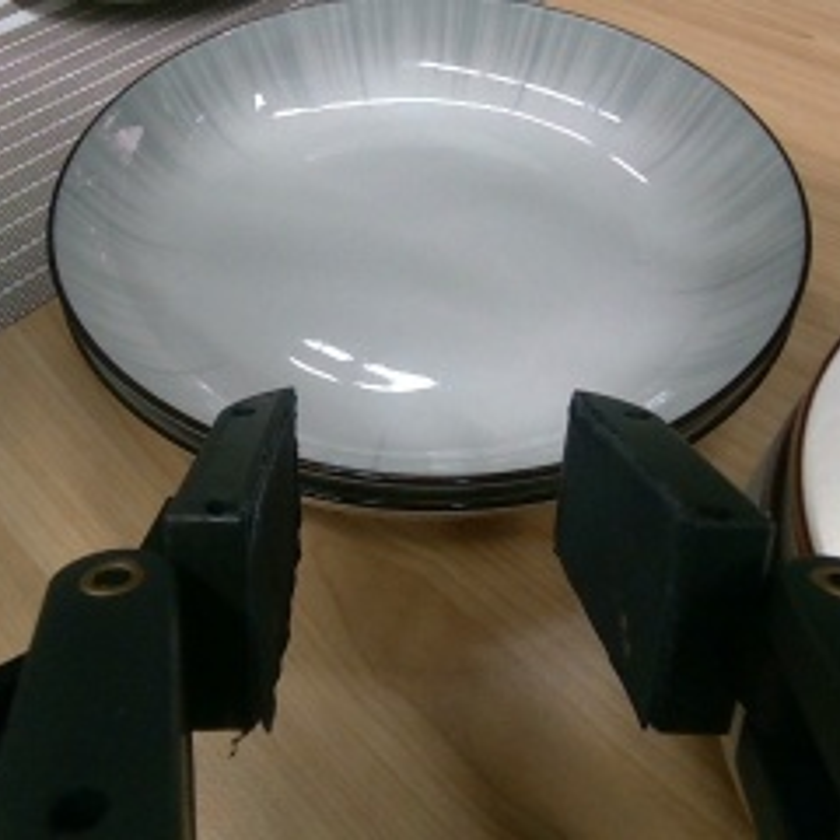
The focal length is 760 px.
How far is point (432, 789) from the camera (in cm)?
14.0
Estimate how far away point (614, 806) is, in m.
0.14
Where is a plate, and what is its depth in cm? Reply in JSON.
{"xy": [428, 225], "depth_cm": 21.7}
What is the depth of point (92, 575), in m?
0.07
